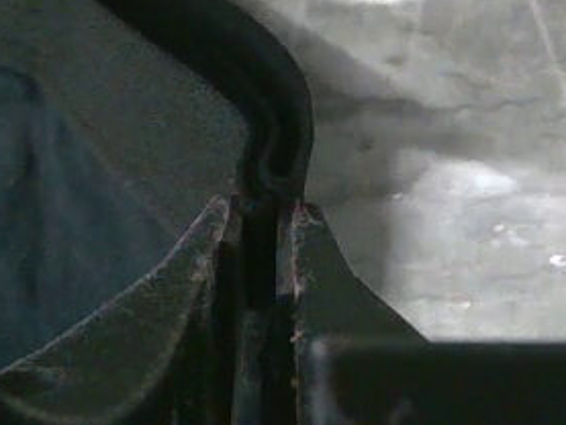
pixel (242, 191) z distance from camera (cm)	17.0
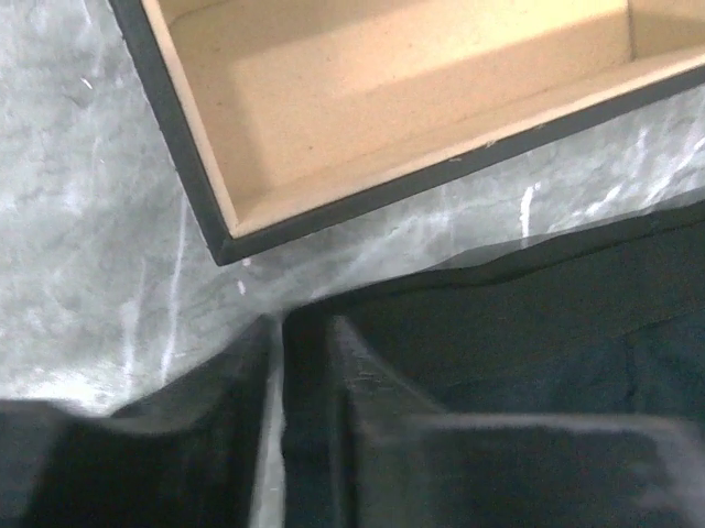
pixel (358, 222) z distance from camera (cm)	16.6
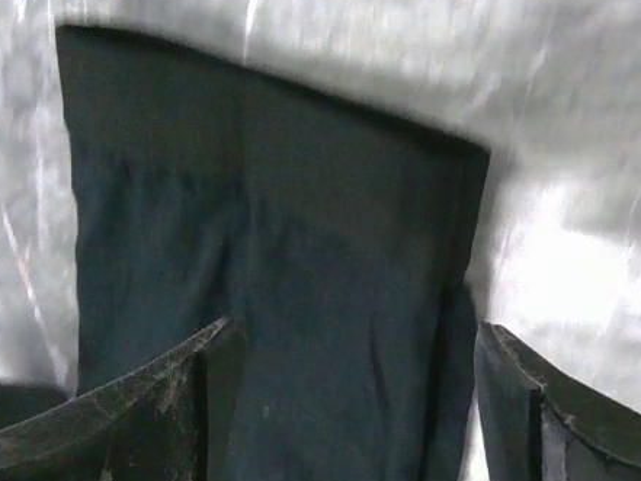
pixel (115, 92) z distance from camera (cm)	21.9
